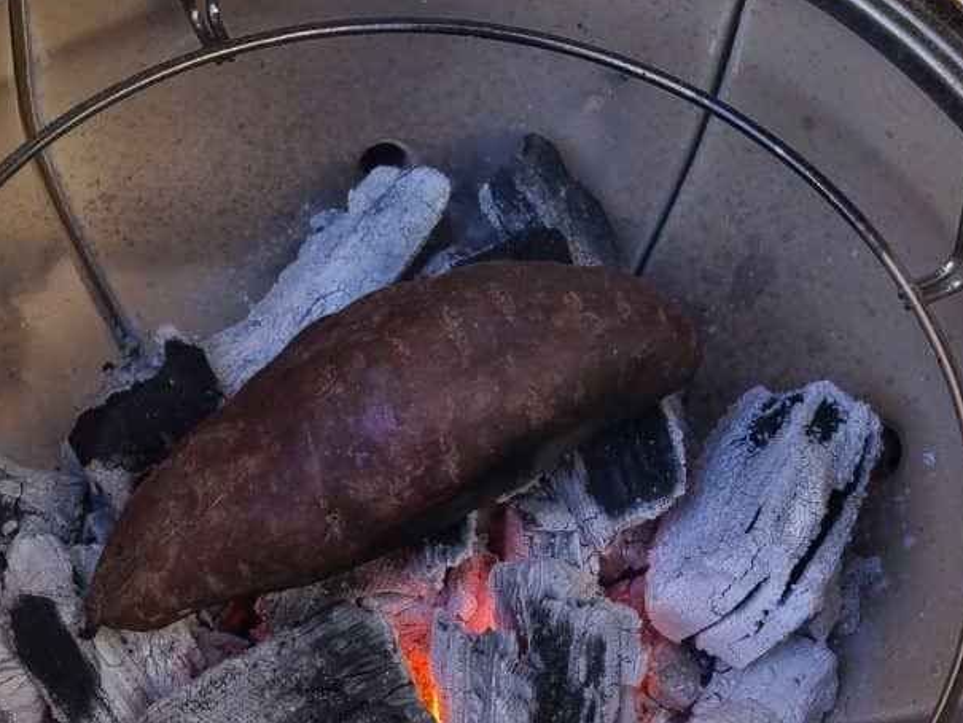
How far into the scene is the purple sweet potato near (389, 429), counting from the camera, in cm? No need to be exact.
~56 cm
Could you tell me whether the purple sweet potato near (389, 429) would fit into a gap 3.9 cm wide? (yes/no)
no
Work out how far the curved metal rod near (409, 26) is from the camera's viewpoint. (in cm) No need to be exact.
~57 cm
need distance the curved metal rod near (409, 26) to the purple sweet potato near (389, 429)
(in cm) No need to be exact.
~11 cm
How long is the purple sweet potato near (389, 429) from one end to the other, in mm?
~167 mm
